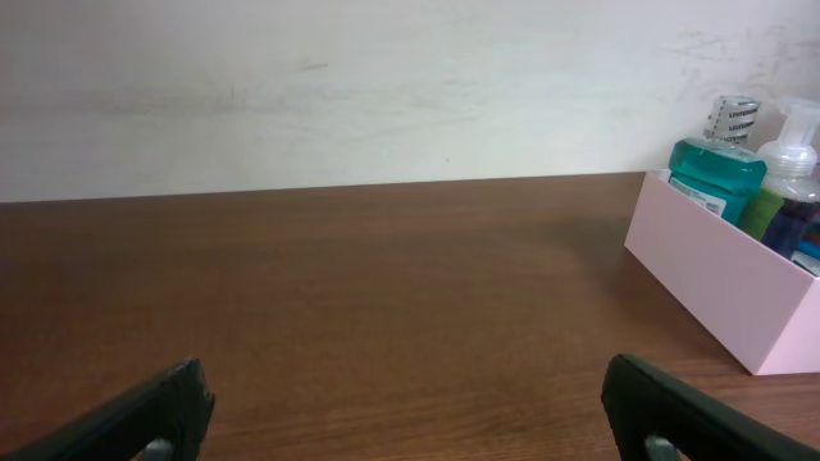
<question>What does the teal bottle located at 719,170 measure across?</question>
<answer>5 cm</answer>
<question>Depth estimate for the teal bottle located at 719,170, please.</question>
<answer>35 cm</answer>
